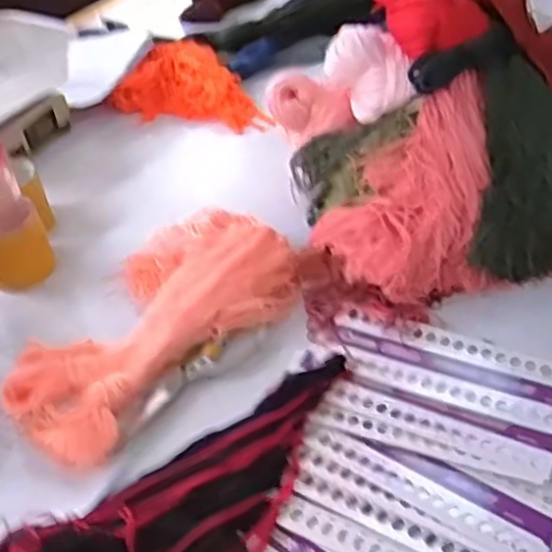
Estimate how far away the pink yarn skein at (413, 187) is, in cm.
73.6
